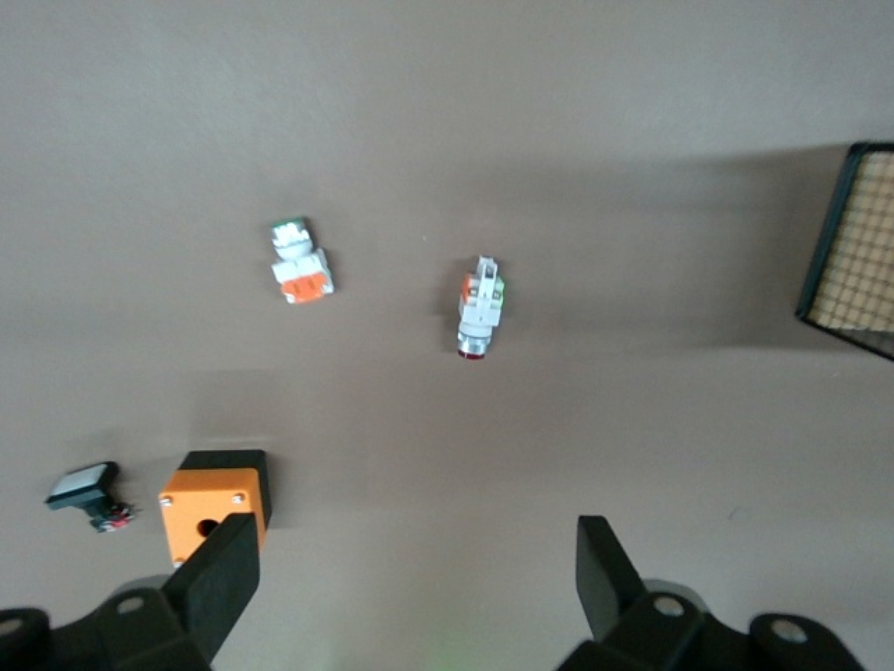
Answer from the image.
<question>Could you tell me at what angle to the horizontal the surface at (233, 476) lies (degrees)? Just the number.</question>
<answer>87</answer>
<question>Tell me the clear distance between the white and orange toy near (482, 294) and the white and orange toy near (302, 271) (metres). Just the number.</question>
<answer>0.101</answer>
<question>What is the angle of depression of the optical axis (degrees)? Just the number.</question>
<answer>70</answer>
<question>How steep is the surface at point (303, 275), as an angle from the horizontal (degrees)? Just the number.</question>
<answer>3</answer>
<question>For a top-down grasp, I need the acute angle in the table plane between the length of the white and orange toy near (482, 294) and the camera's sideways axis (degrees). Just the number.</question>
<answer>80</answer>
